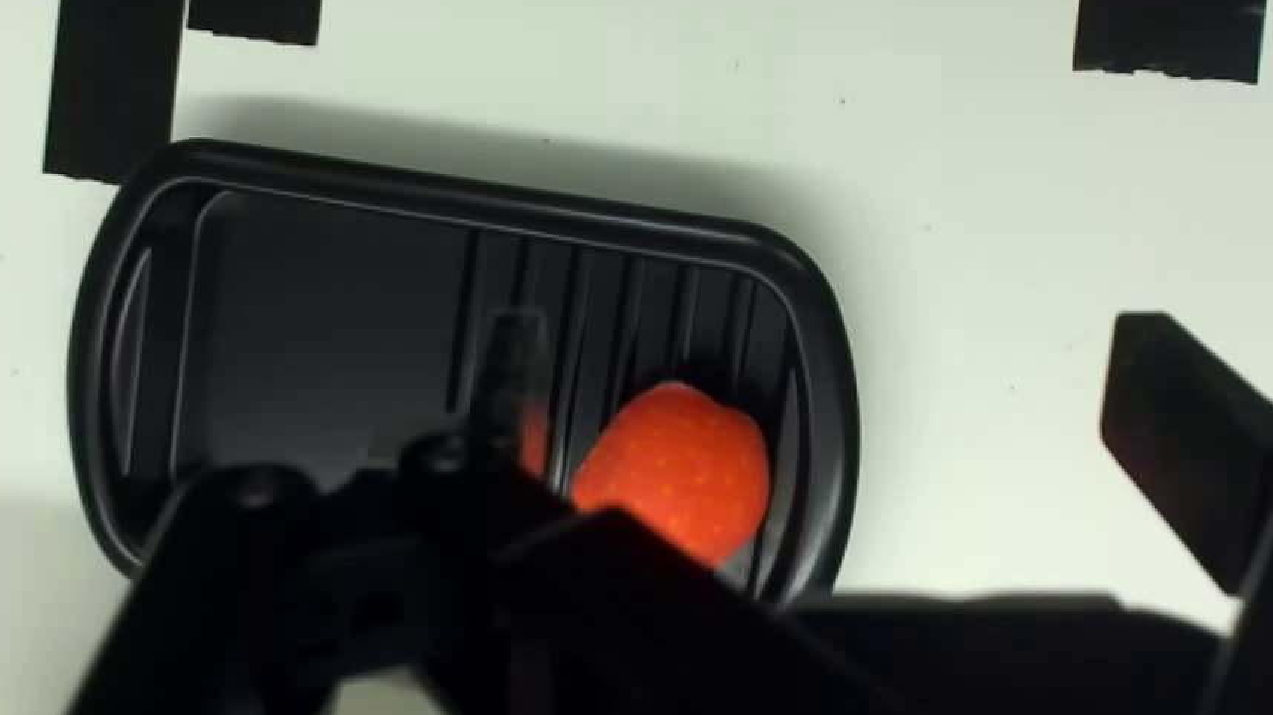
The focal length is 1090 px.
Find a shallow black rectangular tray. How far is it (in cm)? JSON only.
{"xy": [298, 279], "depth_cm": 37.6}
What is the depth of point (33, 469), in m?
0.403
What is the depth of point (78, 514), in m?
0.401
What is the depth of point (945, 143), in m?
0.328
